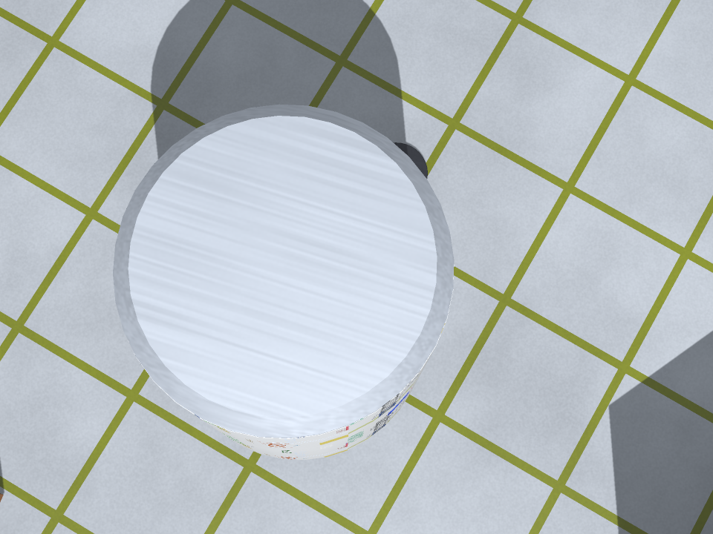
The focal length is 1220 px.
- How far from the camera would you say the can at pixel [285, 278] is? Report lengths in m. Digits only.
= 0.259
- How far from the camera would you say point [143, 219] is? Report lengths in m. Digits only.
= 0.261
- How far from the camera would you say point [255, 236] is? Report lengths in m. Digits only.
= 0.261
